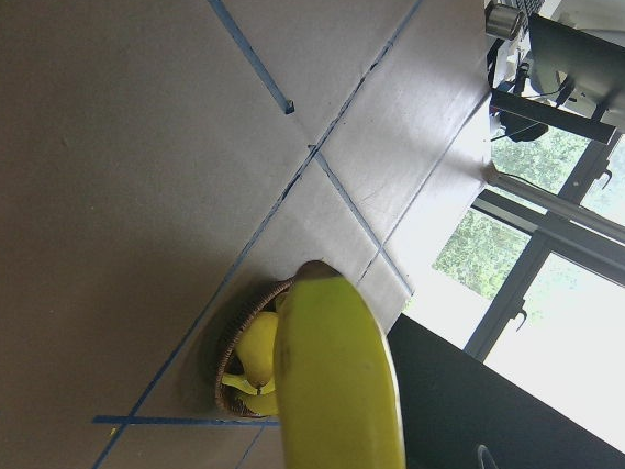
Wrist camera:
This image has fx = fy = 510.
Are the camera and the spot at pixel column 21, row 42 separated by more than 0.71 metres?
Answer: nope
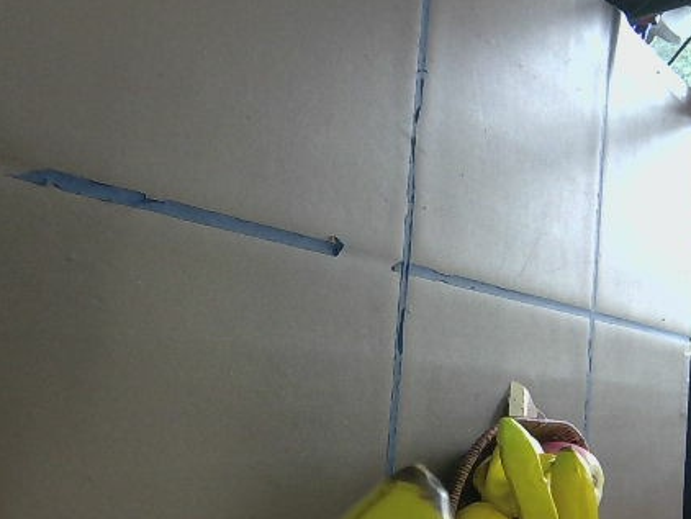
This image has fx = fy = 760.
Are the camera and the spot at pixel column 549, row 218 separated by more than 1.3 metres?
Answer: nope
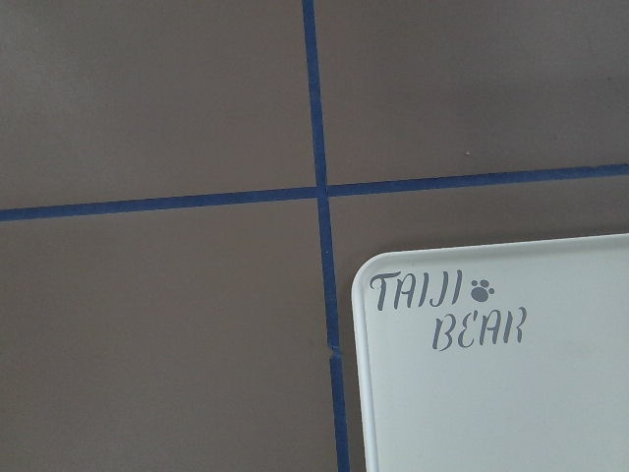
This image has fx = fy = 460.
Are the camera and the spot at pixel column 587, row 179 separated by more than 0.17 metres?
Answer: yep
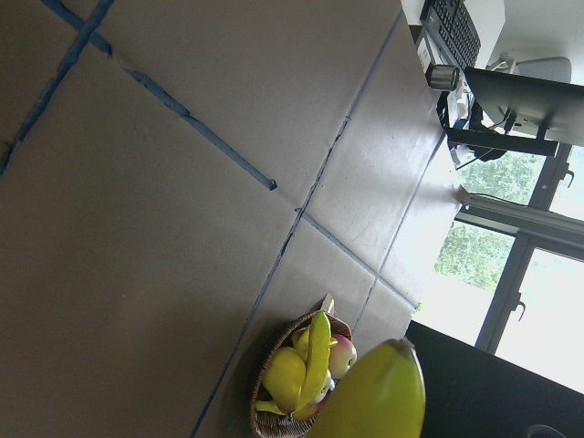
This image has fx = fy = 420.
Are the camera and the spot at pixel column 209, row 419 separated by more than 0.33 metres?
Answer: yep
